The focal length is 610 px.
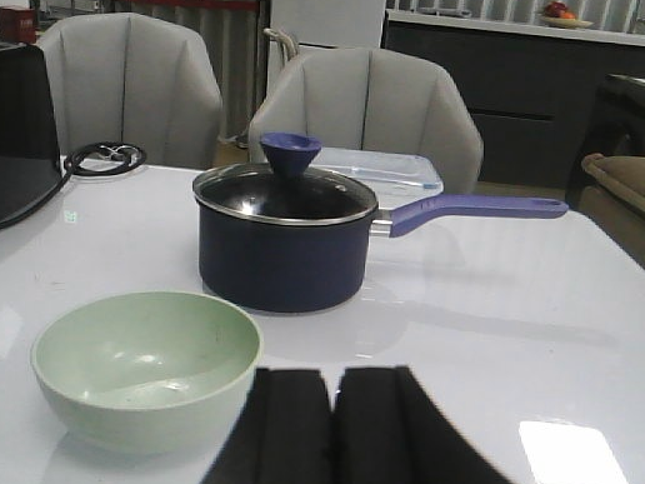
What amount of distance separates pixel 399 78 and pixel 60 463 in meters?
1.194

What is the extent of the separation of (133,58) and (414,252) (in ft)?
3.303

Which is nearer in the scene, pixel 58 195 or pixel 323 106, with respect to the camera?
pixel 58 195

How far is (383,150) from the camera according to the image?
55.89 inches

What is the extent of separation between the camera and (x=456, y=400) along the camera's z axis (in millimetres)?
450

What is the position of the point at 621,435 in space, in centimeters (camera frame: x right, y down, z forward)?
(20.8, 13.5, 43.1)

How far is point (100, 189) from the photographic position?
0.797m

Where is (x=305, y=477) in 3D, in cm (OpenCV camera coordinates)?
(-0.2, 3.3, 8.6)

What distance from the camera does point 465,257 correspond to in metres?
0.713

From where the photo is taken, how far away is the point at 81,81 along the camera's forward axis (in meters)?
1.463

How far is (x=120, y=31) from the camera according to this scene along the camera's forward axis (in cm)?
142.7

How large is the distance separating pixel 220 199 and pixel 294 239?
87 mm

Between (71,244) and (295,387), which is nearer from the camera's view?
(295,387)

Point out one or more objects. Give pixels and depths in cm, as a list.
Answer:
- green bowl [146,364]: 45.9 cm

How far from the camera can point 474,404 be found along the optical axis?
1.474 feet

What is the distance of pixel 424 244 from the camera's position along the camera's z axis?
738 mm

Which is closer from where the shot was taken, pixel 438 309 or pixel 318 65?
pixel 438 309

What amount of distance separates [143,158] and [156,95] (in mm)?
585
